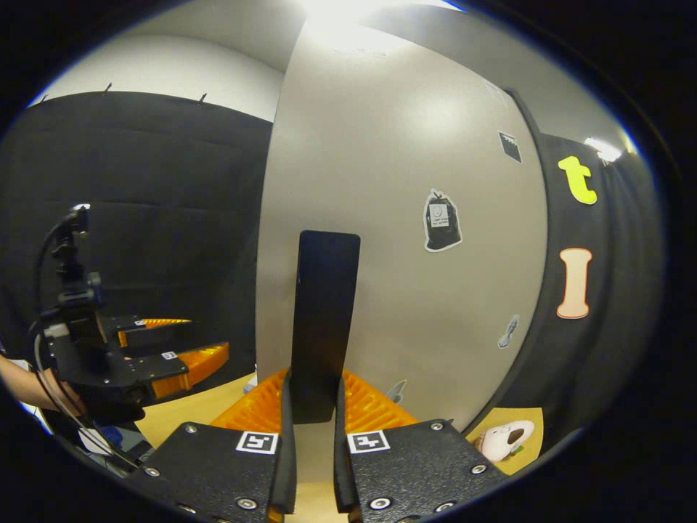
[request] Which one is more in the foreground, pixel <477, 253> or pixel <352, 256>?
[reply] pixel <352, 256>
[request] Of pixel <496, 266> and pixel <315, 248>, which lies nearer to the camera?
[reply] pixel <315, 248>
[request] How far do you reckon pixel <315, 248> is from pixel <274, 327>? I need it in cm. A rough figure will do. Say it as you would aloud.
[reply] seven centimetres
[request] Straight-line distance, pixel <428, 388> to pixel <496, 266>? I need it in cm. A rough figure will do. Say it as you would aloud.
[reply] eleven centimetres
